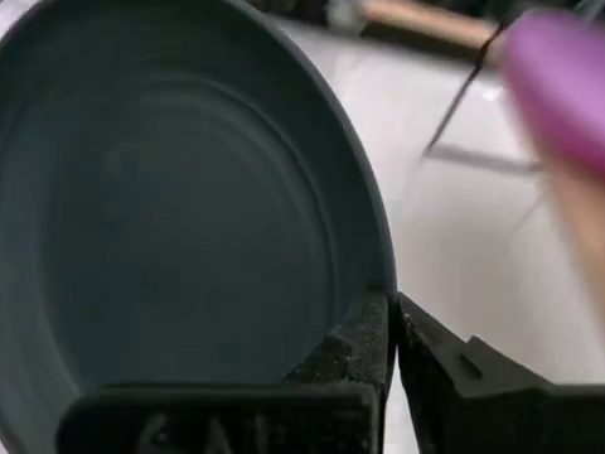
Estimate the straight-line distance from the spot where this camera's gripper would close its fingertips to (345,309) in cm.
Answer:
1.8

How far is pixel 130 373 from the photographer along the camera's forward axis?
154 mm

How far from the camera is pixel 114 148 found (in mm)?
151

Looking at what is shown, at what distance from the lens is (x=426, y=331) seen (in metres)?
0.075

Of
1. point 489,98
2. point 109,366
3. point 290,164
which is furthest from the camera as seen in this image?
point 489,98

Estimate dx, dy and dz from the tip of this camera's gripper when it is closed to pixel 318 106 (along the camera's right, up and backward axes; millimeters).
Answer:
(-17, 53, -6)

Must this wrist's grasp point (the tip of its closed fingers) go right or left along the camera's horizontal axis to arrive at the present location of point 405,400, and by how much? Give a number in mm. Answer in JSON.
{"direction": "right", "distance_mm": 58}

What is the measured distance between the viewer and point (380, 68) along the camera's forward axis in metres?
0.572

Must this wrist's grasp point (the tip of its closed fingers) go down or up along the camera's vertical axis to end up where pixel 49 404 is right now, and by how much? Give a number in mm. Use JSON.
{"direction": "down", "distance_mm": 46}

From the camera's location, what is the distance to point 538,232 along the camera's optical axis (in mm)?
438

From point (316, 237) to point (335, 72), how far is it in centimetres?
46.9

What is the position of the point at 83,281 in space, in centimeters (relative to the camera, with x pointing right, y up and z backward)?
(-8.1, -2.0, -16.0)

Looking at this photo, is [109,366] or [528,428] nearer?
[528,428]

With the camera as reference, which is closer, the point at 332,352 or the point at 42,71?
the point at 332,352

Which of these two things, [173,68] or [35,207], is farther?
[35,207]

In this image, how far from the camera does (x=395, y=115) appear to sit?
0.514m

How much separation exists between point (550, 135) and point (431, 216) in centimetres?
16.1

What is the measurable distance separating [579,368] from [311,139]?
0.369 metres

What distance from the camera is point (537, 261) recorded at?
41.2 cm

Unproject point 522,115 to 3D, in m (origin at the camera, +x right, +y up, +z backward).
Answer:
(0.171, 0.087, -0.301)

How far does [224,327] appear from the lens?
0.141 m

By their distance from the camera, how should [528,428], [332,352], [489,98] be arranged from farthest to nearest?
[489,98] > [332,352] > [528,428]

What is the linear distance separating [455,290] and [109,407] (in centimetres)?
37.5

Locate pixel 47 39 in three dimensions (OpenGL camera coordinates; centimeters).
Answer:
(-8.3, 6.1, -14.2)

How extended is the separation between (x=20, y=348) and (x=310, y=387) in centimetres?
16.9

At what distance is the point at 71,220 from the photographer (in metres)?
0.160
